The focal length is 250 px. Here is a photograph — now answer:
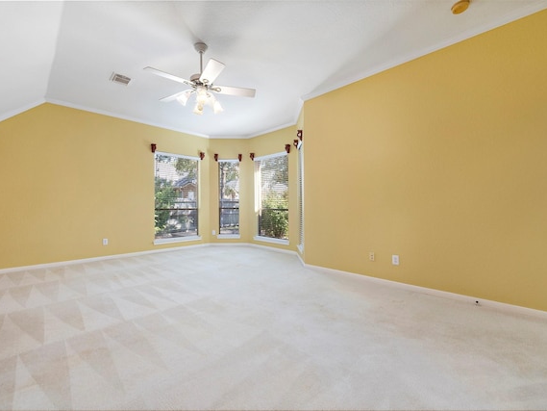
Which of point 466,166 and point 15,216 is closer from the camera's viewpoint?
point 466,166

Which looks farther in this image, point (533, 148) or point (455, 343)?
point (533, 148)

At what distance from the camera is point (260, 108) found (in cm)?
457

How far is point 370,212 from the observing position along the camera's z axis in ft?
11.4

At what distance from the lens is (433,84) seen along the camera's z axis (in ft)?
9.72

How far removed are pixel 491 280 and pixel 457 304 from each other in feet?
1.37

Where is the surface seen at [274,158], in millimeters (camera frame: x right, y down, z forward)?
(13, -1111, 5823)

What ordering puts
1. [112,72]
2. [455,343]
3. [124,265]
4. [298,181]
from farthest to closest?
[298,181] > [124,265] > [112,72] > [455,343]

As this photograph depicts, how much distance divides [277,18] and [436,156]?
2307 mm

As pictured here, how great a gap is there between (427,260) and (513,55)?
2.26 m

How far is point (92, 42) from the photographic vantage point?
2.64m

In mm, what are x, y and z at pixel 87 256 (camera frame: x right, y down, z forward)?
(-3407, 932, 4429)

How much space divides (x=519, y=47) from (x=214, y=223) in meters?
5.82

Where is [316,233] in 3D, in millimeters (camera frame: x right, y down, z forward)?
(709, 460, 4118)

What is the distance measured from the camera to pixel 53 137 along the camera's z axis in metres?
4.11

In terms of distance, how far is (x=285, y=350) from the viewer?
72.6 inches

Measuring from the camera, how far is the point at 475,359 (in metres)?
1.77

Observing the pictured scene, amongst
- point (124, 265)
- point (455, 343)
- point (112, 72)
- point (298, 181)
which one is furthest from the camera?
point (298, 181)

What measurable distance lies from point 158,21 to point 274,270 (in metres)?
3.49

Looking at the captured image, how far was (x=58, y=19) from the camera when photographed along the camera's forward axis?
2281 mm

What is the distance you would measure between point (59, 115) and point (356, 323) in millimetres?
5519

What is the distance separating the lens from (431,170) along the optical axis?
299cm
